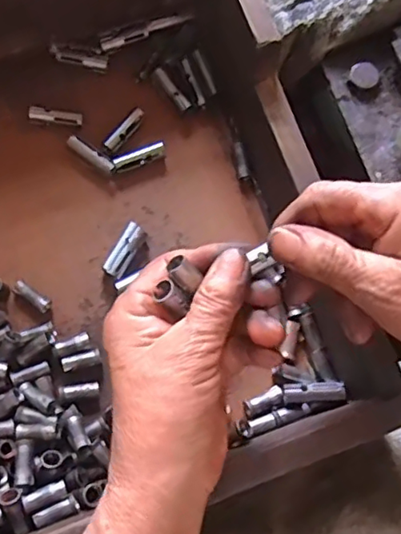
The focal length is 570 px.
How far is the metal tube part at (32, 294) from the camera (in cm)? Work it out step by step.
Edges: (14, 282), (51, 310)
Real span ≈ 3.0 cm
Apparent span = √((51 - 14)² + (310 - 282)²) = 46 px
Distance = focal length × real span / apparent span = 570 × 3.0 / 46 = 37.2 cm
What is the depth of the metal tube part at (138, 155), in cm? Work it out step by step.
Edges: (112, 167), (165, 148)
Real span ≈ 3.9 cm
Apparent span = √((165 - 112)² + (167 - 148)²) = 56 px
Distance = focal length × real span / apparent span = 570 × 3.9 / 56 = 39.7 cm
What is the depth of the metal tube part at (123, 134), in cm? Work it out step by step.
Edges: (143, 111), (105, 151)
Real span ≈ 3.8 cm
Apparent span = √((143 - 105)² + (151 - 111)²) = 55 px
Distance = focal length × real span / apparent span = 570 × 3.8 / 55 = 39.4 cm
